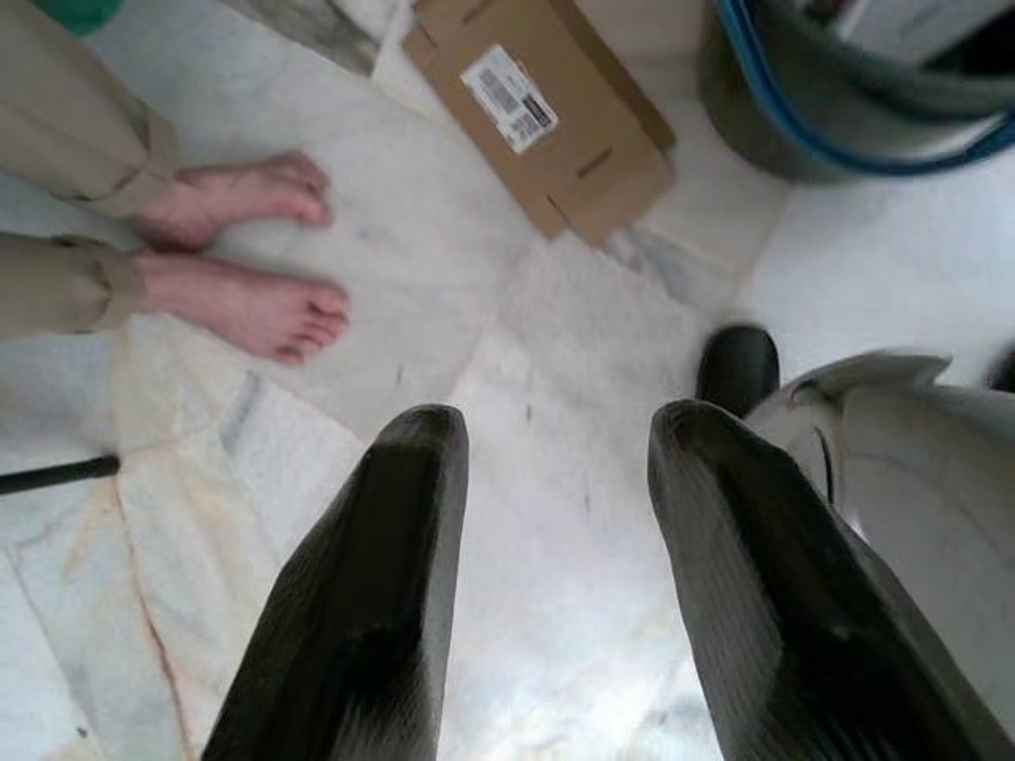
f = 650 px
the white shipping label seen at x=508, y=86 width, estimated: 50 millimetres
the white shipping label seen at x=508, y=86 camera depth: 607 millimetres
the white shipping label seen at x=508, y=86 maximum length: 95 millimetres
